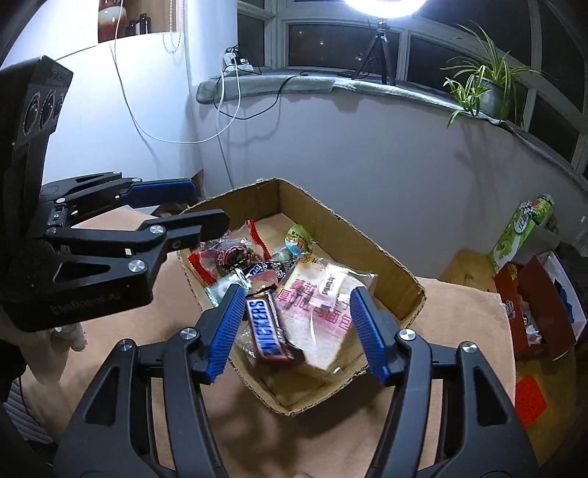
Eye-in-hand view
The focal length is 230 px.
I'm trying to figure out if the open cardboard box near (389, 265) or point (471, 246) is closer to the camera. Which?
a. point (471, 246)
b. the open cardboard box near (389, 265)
b.
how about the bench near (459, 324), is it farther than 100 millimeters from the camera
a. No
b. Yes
b.
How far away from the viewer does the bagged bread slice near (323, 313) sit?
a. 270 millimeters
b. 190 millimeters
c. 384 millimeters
b.
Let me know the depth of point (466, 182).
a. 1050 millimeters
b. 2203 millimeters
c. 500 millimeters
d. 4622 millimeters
c.
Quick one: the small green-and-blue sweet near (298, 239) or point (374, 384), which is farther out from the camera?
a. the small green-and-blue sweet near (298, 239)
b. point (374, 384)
a.
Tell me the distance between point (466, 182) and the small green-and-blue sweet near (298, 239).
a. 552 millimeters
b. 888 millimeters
a.
